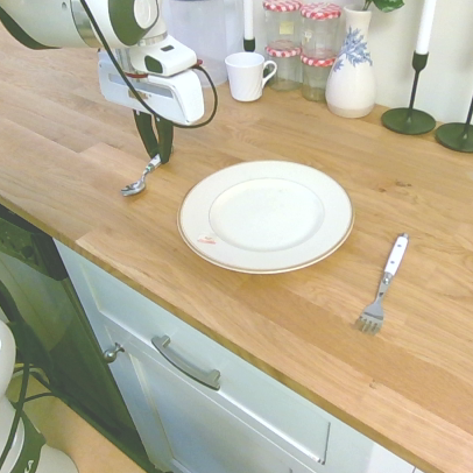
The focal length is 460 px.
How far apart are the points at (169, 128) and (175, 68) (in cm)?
12.8
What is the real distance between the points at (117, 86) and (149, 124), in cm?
7.7
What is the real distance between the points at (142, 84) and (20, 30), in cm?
18.3
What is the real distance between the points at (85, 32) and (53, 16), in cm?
3.9
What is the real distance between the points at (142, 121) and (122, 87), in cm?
6.1
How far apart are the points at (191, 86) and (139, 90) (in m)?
0.100
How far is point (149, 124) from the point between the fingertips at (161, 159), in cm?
6.5
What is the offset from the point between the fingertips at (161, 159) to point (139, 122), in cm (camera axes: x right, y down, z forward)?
-2.8, -5.7, -3.5
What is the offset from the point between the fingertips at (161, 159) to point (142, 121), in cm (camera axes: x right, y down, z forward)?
-2.0, -5.8, -4.2
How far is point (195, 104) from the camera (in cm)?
68.4
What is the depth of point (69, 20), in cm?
54.0
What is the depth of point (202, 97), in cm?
69.4
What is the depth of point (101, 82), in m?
0.755
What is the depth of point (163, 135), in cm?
74.9
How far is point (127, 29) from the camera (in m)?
0.552
